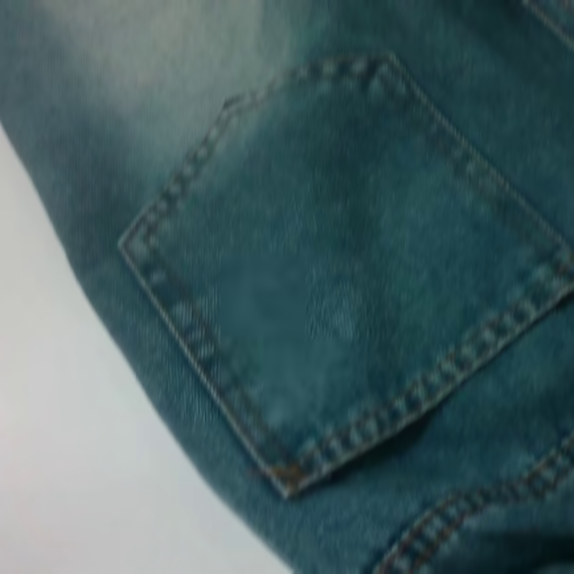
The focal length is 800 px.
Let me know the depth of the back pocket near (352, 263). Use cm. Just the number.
25.8
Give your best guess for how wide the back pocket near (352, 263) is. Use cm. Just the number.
11.5
